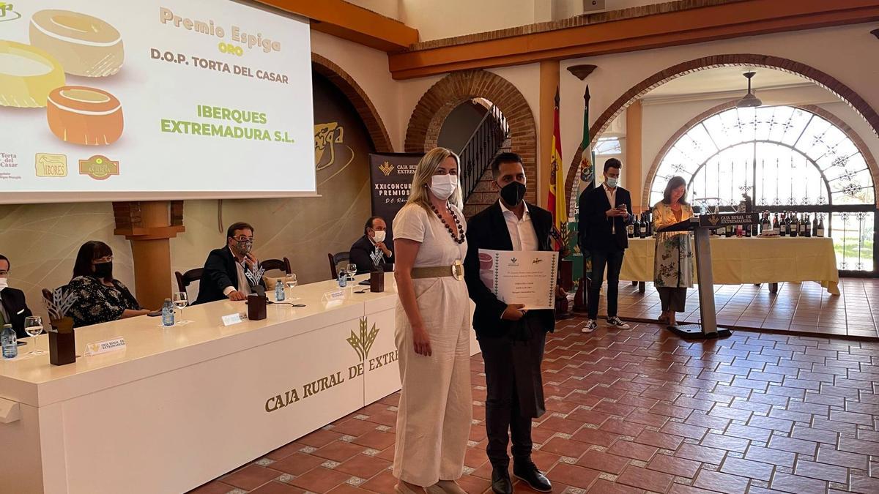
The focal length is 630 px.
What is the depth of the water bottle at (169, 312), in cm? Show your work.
Edges: (167, 298), (168, 326)
True size: about 14.6 cm
Apparent size = sqrt((168 - 167)^2 + (326 - 298)^2) = 28 px
Distance from the camera = focal length * true size / apparent size = 630 * 14.6 / 28 = 328.5 cm
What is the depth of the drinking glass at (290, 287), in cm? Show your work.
Edges: (290, 273), (293, 299)
True size: about 17.6 cm
Apparent size = sqrt((293 - 290)^2 + (299 - 273)^2) = 26 px
Distance from the camera = focal length * true size / apparent size = 630 * 17.6 / 26 = 426.5 cm
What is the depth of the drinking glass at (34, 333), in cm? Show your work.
Edges: (32, 315), (37, 354)
True size: about 17.5 cm
Apparent size = sqrt((37 - 32)^2 + (354 - 315)^2) = 39 px
Distance from the camera = focal length * true size / apparent size = 630 * 17.5 / 39 = 282.7 cm
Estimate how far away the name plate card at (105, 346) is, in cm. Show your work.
Edges: (84, 351), (125, 342)
True size: about 18.3 cm
Apparent size = sqrt((125 - 84)^2 + (351 - 342)^2) = 42 px
Distance from the camera = focal length * true size / apparent size = 630 * 18.3 / 42 = 274.5 cm
